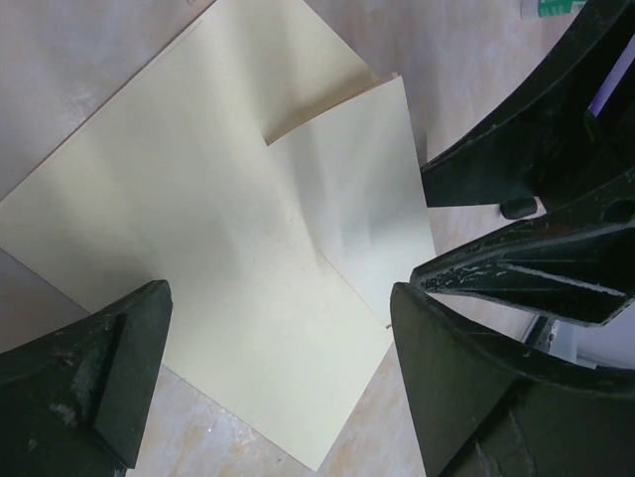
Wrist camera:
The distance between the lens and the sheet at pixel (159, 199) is 14.7 cm.
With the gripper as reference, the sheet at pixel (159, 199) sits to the left.
